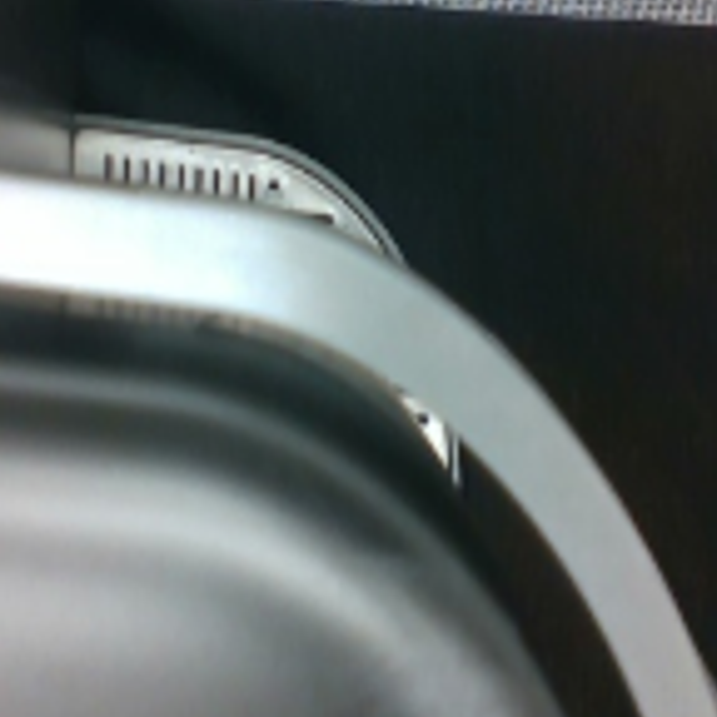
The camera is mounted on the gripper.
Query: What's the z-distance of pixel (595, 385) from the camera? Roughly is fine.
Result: 42 cm.
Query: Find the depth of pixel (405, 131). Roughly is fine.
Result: 41 cm.
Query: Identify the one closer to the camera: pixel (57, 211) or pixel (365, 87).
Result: Pixel (57, 211).
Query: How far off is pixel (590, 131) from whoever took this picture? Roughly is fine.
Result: 41 cm.
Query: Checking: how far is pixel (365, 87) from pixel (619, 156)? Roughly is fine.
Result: 9 cm.
